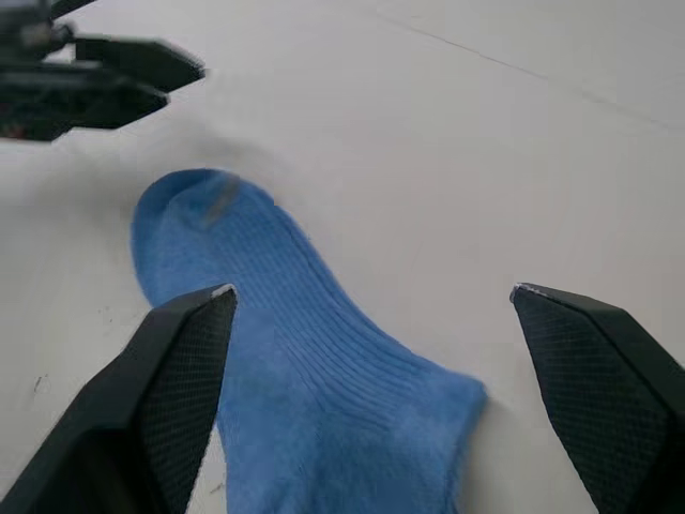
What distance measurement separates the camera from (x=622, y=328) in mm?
70

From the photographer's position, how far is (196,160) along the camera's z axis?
283 millimetres

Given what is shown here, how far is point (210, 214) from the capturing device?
0.23 meters

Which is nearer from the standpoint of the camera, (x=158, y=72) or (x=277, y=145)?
(x=158, y=72)

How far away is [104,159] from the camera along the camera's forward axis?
0.30 meters

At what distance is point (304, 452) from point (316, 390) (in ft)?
0.08

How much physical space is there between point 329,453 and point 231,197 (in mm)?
148

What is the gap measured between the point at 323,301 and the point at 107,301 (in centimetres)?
12.3

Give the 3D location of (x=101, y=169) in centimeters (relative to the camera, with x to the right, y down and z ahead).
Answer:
(-17.1, -6.2, 29.6)

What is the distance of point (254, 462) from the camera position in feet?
0.50

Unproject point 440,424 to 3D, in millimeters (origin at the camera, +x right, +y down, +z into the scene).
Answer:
(34, 58, 144)

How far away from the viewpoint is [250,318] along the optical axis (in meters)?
0.19

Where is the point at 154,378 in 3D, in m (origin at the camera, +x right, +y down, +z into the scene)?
(-0.027, 0.018, 0.061)

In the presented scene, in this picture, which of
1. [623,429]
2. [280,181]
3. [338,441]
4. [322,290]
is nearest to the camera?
[623,429]

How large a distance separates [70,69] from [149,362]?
192 millimetres

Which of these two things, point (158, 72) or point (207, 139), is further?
point (207, 139)

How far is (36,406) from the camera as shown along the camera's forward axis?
19.6 cm

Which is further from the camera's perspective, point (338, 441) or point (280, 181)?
point (280, 181)

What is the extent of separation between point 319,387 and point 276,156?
6.36 inches

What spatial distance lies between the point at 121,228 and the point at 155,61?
10.3 cm

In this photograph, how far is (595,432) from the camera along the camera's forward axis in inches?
2.77

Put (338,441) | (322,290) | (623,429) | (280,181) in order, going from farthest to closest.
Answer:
(280,181), (322,290), (338,441), (623,429)

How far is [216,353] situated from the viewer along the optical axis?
0.09 metres
